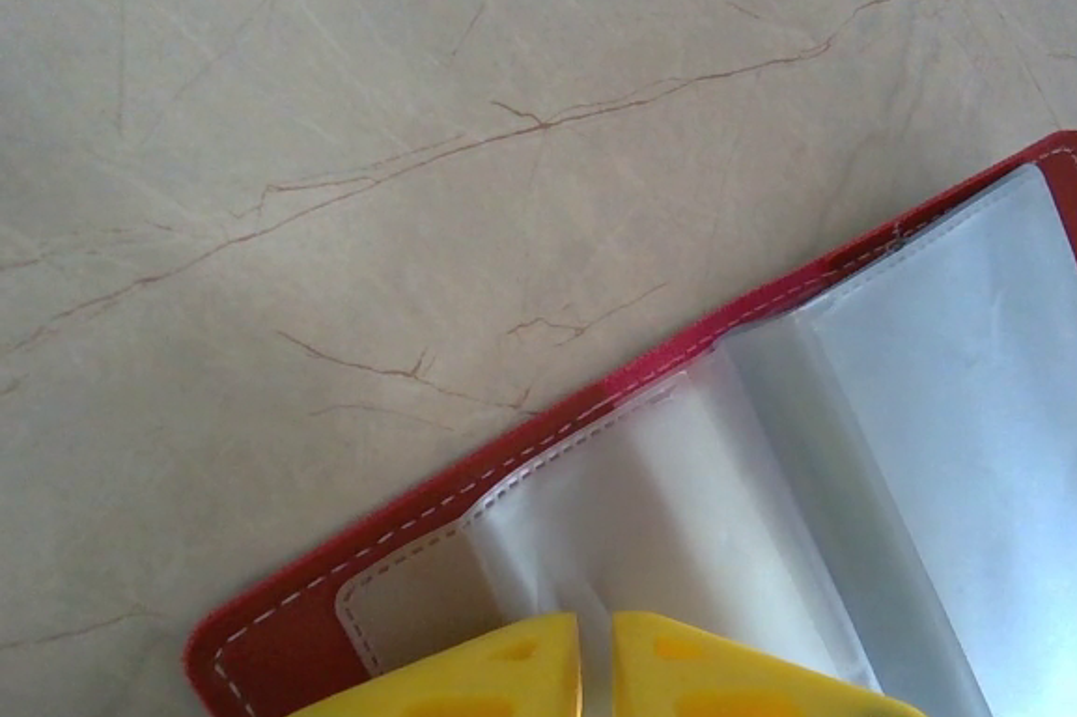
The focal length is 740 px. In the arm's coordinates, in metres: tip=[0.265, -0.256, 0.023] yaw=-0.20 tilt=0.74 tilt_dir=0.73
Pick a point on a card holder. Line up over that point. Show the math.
Card holder: at (909, 484)
Going straight down, the gripper lands at: (567, 639)
Gap right in the picture ≈ 0.047 m
Gap up in the picture ≈ 0.020 m
Picture right, in the arm's axes = (cos(yaw), sin(yaw)) = (cos(-0.20), sin(-0.20)) = (0.980, -0.199)
Picture up, in the arm's axes = (-sin(yaw), cos(yaw)) = (0.199, 0.980)
Move = gap right * picture right + gap up * picture up = 0.047 * (0.980, -0.199) + 0.020 * (0.199, 0.980) = (0.050, 0.010) m
New position = tip + move = (0.265, -0.256) + (0.050, 0.010) = (0.315, -0.246) m
Distance to move = sqrt(0.050^2 + 0.010^2) = 0.051 m
Lined up before moving (within 0.02 m)? 0.051 >= 0.02, so no
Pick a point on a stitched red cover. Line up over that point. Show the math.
Stitched red cover: at (267, 652)
Going straight down, the gripper lands at: (567, 639)
Gap right in the picture ≈ -0.037 m
Gap up in the picture ≈ 0.003 m
Picture right, in the arm's axes = (cos(yaw), sin(yaw)) = (cos(-0.20), sin(-0.20)) = (0.980, -0.199)
Picture up, in the arm's axes = (-sin(yaw), cos(yaw)) = (0.199, 0.980)
Move = gap right * picture right + gap up * picture up = -0.037 * (0.980, -0.199) + 0.003 * (0.199, 0.980) = (-0.036, 0.010) m
New position = tip + move = (0.265, -0.256) + (-0.036, 0.010) = (0.229, -0.246) m
Distance to move = sqrt((-0.036)^2 + 0.010^2) = 0.037 m
Lined up before moving (within 0.02 m)? 0.037 >= 0.02, so no
